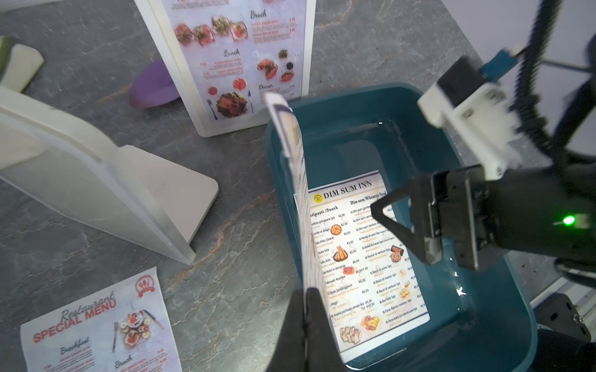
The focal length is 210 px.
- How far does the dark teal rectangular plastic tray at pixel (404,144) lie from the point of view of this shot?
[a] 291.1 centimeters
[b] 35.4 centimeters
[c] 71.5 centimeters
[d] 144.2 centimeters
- [b] 35.4 centimeters
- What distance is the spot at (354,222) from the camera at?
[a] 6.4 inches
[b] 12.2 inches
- [b] 12.2 inches
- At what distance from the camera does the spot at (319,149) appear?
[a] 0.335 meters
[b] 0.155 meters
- [a] 0.335 meters
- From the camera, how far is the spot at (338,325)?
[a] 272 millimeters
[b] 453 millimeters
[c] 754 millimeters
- [a] 272 millimeters
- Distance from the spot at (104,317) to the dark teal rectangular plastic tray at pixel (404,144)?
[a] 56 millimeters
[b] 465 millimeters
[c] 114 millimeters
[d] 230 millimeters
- [b] 465 millimeters
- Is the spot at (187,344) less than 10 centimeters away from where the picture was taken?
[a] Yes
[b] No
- [b] No
